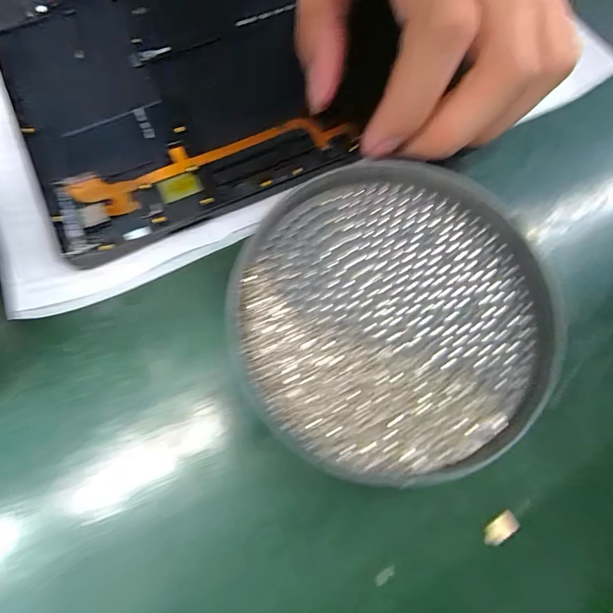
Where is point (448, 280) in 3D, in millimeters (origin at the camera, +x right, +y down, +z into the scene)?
(56, -10, 140)

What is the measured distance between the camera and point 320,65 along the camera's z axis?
5.75 inches

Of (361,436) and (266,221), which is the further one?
(266,221)

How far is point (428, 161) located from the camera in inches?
5.65

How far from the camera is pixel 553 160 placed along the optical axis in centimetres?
29.3

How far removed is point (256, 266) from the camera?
0.138 metres

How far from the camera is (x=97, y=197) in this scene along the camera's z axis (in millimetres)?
148

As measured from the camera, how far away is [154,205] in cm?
14.8

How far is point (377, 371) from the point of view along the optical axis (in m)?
0.128

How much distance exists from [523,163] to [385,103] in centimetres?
29.3

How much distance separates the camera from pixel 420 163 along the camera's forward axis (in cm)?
14.4

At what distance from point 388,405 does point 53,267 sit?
13.6 centimetres

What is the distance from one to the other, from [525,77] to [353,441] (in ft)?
0.440

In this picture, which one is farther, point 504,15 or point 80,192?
point 80,192

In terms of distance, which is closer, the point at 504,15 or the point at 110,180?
the point at 504,15

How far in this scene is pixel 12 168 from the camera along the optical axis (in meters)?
0.156

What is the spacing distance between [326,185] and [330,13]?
2.56 inches

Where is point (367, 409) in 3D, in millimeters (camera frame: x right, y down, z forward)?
(21, 36, 122)

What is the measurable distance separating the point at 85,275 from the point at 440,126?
0.147 m

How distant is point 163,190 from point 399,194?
0.099 m

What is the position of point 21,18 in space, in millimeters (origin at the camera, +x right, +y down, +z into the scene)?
(-137, -138, 170)
